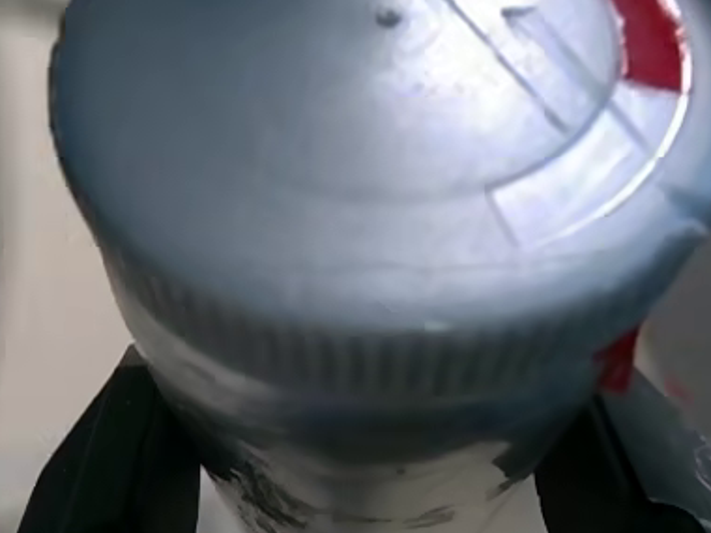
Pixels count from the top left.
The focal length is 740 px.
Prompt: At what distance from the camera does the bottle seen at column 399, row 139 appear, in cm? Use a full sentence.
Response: The bottle seen at column 399, row 139 appears at a camera distance of 6.0cm.

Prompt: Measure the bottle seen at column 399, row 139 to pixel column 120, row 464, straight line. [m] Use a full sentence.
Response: The distance of the bottle seen at column 399, row 139 from pixel column 120, row 464 is about 0.051m.

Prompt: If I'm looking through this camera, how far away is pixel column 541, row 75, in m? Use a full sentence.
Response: Pixel column 541, row 75 lies at roughly 0.064m from the camera.

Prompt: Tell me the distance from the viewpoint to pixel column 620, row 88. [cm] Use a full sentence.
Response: Pixel column 620, row 88 appears at a camera distance of 6.4cm.

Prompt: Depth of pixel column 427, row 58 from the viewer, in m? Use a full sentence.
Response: Pixel column 427, row 58 lies at roughly 0.064m from the camera.

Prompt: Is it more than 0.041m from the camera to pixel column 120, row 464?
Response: yes

